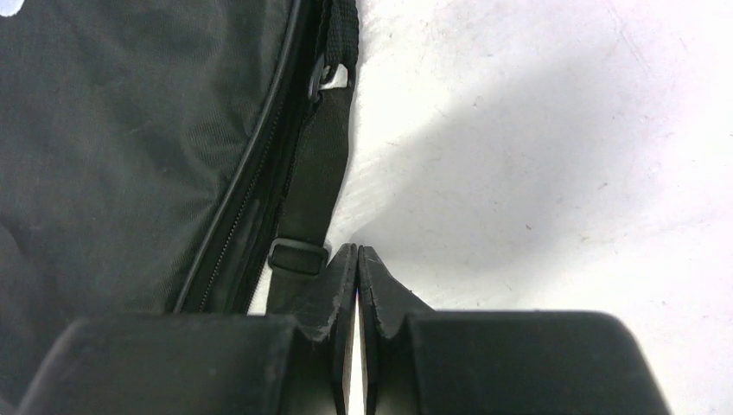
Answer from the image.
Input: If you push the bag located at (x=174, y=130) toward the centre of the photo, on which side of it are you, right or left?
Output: Left.
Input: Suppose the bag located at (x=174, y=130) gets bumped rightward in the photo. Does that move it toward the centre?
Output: Yes.
